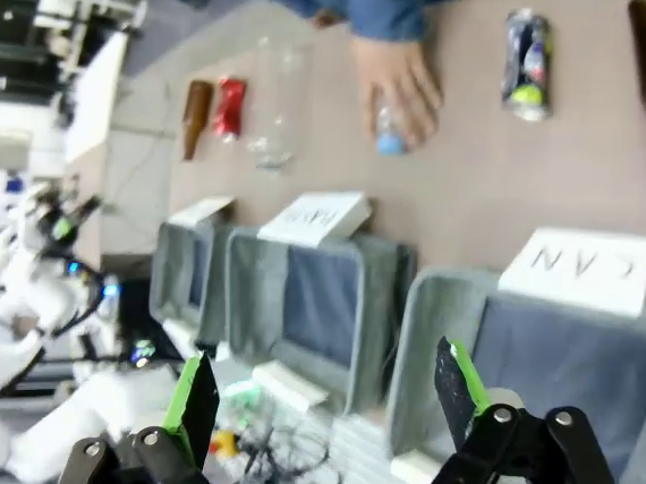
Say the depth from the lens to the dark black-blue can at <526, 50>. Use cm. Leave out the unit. 36.3
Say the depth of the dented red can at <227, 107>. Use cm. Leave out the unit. 78.4
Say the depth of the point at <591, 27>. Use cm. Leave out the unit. 34.2
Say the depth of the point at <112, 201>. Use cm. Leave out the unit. 214.8
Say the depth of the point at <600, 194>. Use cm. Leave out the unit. 34.9
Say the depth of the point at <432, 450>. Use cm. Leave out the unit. 42.7
